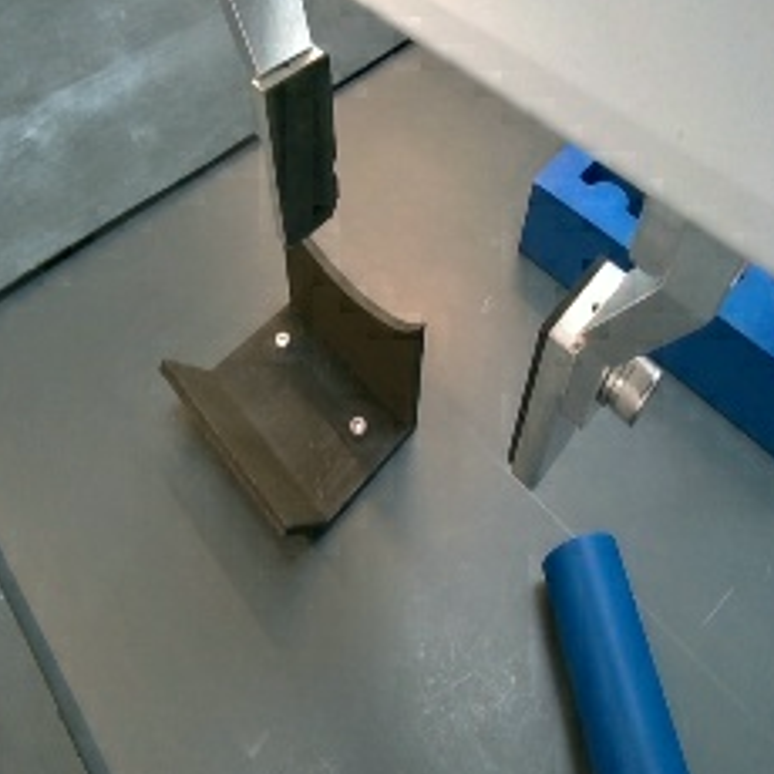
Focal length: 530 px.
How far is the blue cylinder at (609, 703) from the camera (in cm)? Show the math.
True size ≈ 3.6 cm
Opposite edges: (579, 712), (660, 688)
Apparent size = sqrt((660 - 579)^2 + (712 - 688)^2) = 84 px
Depth = focal length * true size / apparent size = 530 * 3.6 / 84 = 22.7 cm
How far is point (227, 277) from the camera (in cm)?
40.1
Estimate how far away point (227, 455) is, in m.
0.290
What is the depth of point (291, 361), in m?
0.356
